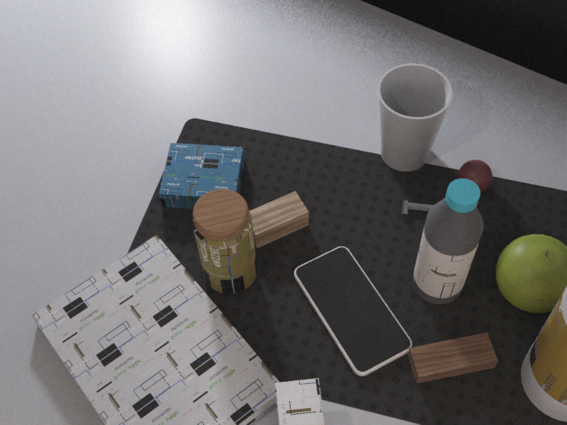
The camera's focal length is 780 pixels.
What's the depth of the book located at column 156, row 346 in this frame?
806mm.
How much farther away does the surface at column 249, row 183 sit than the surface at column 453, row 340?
140mm.
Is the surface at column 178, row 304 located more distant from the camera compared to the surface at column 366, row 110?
No.
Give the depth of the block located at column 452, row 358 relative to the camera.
796mm.
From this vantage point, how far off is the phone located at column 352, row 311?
839mm.
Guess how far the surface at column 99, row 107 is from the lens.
1021mm.
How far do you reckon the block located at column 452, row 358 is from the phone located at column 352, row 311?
115mm.
